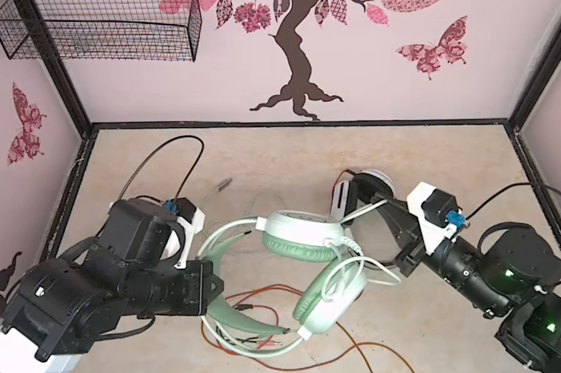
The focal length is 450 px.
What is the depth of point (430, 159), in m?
1.168
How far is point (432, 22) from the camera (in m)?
1.057
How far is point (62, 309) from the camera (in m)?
0.400
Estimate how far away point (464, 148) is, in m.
1.186
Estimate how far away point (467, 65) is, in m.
1.155
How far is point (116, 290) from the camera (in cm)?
45.2
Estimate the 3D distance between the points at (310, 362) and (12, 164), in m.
0.725
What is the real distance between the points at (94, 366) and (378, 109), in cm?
90.7
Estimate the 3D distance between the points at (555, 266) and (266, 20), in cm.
79.0
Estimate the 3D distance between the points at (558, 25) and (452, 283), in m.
0.811
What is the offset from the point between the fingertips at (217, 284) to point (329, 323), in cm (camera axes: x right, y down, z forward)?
14.7, 1.1, -13.0
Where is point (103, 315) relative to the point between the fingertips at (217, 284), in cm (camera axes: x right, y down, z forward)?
-7.5, -3.1, -22.9
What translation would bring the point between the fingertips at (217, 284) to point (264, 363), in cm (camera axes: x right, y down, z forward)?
6.0, 19.6, 18.7
